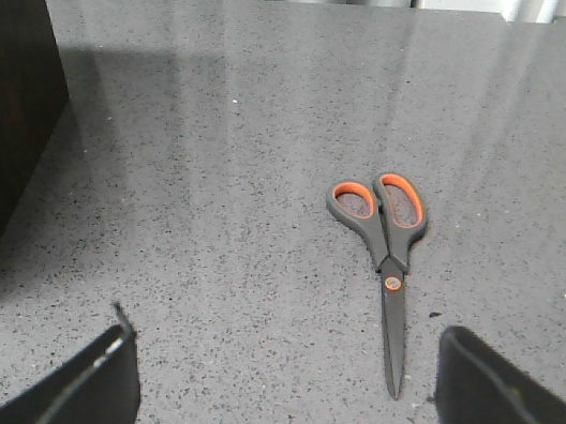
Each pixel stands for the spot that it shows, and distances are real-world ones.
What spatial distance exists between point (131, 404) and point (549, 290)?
13.33 inches

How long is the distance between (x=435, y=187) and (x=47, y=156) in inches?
12.61

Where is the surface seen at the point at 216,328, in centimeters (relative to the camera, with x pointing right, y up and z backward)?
(-4.2, -7.3, -32.9)

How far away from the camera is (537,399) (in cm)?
8.0

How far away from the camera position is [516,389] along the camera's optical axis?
0.083 metres

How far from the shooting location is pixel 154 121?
48.3 cm

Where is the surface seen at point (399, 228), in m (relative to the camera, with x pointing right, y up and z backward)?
(0.086, -0.012, -0.385)

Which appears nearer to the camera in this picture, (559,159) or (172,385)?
(172,385)

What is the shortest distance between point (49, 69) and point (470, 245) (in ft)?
1.216

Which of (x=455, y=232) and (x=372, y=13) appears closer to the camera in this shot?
(x=455, y=232)

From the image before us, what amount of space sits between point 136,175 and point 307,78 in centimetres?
21.8

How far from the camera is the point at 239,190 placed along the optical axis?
42.2cm

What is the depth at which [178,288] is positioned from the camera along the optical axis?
0.349m

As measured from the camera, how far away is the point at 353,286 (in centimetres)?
35.8

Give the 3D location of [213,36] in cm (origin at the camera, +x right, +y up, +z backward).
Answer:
(-7.8, 19.9, -60.3)

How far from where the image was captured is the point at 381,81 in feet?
1.814

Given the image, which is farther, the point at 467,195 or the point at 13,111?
the point at 467,195

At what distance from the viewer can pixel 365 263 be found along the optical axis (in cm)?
37.2

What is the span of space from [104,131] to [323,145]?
193 mm

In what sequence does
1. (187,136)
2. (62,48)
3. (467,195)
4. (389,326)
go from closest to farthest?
1. (389,326)
2. (467,195)
3. (187,136)
4. (62,48)

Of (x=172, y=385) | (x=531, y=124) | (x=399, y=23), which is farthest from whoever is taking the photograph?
(x=399, y=23)

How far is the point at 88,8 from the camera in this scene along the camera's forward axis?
635 millimetres

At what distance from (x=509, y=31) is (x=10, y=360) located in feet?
2.084
